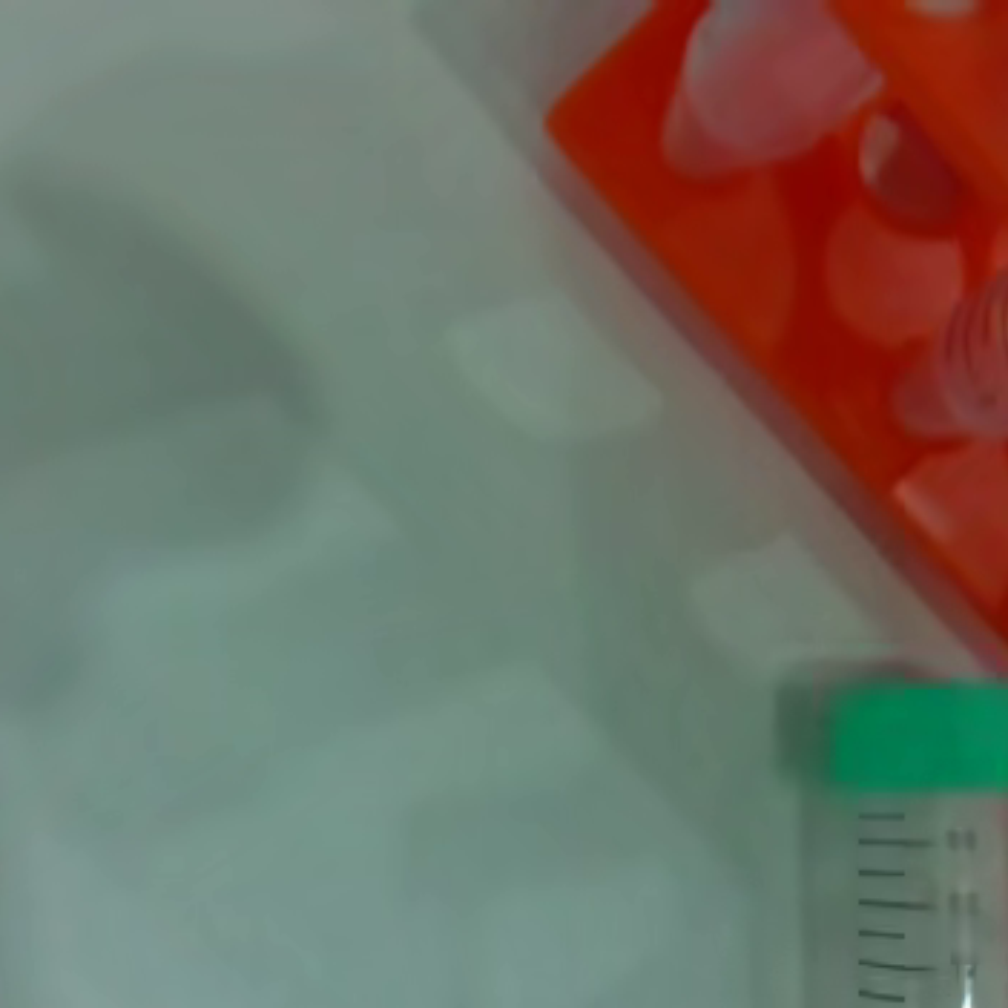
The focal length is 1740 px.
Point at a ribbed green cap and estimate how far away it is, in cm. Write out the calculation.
Location: (891, 733)
Endpoints: (923, 682), (923, 791)
Span in pixels = 791 - 682 = 109 px
Actual span ≈ 1.0 cm
Distance from the camera = focal length * actual span / span in pixels = 1740 * 1.0 / 109 = 16.0 cm
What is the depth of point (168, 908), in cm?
15.1
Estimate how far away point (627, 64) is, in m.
0.157
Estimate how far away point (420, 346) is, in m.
0.162
